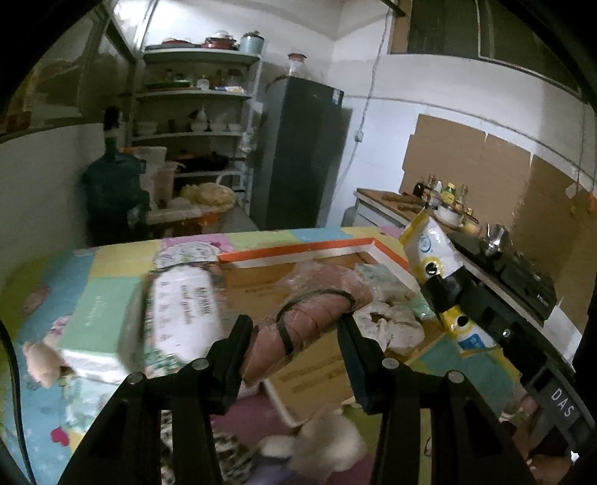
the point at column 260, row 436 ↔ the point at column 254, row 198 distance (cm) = 217
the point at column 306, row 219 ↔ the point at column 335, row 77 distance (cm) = 164
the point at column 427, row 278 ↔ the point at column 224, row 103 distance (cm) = 217
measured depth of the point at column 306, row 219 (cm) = 230
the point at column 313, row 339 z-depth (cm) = 10
